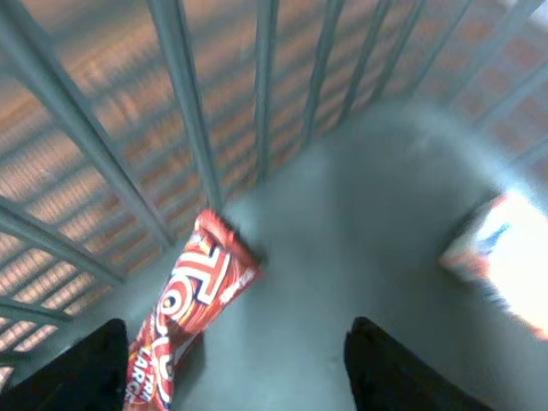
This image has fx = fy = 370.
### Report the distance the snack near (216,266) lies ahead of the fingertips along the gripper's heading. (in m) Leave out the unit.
0.097

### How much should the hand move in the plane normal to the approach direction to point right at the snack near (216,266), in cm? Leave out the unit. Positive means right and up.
-1.0, -4.7

